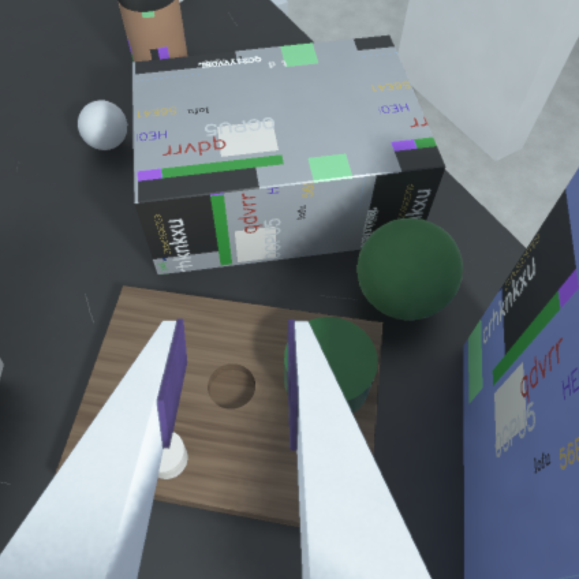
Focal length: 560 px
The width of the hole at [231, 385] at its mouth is 3.0 cm.
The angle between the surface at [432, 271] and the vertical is 53°.
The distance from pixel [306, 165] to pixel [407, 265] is 8.8 cm.
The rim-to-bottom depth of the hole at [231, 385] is 1.1 cm.
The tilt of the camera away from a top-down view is 31°.
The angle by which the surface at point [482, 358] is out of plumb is 0°.
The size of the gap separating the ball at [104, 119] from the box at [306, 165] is 1.8 cm.
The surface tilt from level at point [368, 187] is 90°.
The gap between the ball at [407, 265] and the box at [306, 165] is 0.9 cm.
